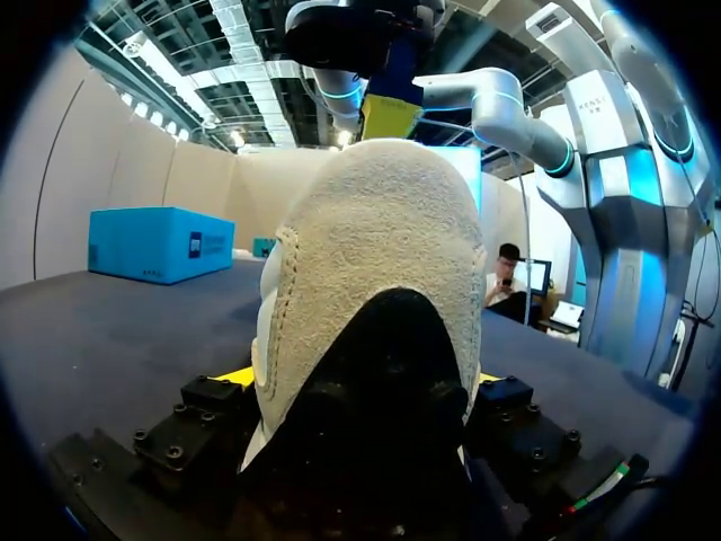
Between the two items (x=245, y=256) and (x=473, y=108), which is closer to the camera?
(x=473, y=108)

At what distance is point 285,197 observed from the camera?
2.371 m

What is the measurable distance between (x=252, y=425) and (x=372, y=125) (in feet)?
0.455

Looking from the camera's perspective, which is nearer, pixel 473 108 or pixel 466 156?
pixel 473 108

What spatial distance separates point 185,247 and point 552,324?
2.330m

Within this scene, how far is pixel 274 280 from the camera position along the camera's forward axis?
6.9 centimetres

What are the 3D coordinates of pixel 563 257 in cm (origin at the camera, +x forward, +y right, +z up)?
(207.1, 246.5, 22.2)

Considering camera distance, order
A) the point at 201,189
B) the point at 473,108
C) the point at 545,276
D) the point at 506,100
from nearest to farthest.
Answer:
the point at 506,100 < the point at 473,108 < the point at 545,276 < the point at 201,189

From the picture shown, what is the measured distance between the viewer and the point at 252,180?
7.787 ft

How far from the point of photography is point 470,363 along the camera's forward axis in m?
0.068

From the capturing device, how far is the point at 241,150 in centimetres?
459.5

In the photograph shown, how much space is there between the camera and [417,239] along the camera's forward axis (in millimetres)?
67

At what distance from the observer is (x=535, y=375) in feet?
0.544

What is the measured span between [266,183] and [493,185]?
253.3cm

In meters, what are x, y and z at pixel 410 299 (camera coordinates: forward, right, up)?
(0.061, 0.013, -0.006)

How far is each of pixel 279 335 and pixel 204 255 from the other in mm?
533

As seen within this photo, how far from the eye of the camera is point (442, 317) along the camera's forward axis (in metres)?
0.065

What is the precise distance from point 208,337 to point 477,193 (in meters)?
1.934

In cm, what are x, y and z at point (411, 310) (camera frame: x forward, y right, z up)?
(6.0, 1.4, -0.9)

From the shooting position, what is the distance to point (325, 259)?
0.219ft

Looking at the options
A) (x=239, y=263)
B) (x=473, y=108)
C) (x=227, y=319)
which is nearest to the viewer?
(x=227, y=319)

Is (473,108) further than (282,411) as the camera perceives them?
Yes

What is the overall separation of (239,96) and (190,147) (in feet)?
8.891
